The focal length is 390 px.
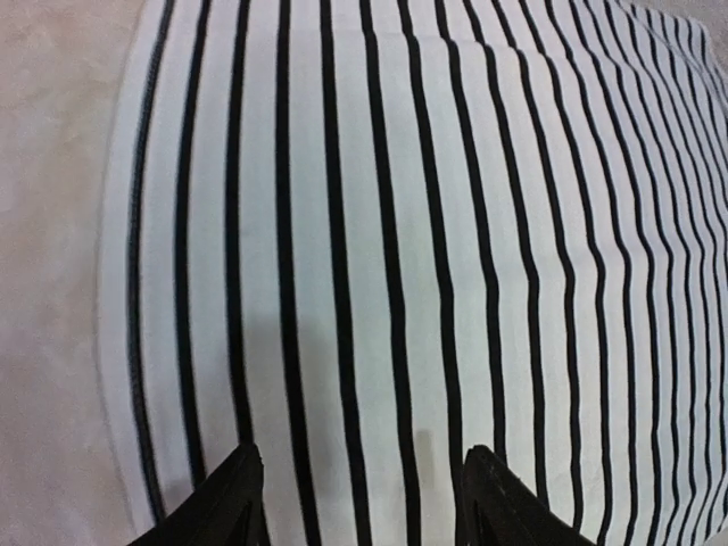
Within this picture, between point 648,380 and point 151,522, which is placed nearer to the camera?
point 151,522

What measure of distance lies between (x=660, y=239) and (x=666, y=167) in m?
0.048

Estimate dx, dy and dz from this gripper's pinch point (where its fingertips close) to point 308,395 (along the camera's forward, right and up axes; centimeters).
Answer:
(3.4, -1.8, 0.9)

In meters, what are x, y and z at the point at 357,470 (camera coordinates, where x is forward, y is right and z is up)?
(0.125, -0.001, -0.072)

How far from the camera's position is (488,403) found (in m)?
0.135

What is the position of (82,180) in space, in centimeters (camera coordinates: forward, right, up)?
(12.6, -11.2, 3.5)

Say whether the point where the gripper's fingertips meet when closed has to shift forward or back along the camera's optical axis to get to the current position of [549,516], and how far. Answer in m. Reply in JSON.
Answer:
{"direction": "back", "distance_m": 0.035}

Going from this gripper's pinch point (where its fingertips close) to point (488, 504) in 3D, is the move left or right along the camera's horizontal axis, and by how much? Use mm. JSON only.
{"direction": "right", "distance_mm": 29}

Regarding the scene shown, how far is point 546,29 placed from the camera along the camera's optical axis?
174mm

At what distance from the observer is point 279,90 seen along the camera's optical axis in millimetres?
143

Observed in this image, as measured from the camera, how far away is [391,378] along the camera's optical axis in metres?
0.132

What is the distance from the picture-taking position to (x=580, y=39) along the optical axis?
0.178 meters

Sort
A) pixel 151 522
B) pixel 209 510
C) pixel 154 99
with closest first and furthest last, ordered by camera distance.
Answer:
pixel 209 510 < pixel 151 522 < pixel 154 99

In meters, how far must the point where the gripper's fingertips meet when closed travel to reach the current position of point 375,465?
0.038

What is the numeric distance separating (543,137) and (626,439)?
0.489 feet

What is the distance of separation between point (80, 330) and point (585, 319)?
204 mm

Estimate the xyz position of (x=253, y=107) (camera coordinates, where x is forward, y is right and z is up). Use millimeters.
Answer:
(140, -43, 63)

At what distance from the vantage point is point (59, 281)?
119 millimetres

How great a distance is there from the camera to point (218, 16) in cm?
14.6

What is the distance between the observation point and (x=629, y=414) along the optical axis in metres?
0.144

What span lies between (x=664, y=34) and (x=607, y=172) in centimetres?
18.3

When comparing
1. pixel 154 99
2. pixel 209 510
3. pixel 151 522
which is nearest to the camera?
pixel 209 510

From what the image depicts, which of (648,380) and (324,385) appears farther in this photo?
(648,380)

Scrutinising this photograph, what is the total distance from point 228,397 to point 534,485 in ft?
0.415

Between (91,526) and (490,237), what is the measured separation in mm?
200

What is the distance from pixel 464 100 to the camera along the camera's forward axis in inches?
6.10

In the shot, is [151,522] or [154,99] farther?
[154,99]
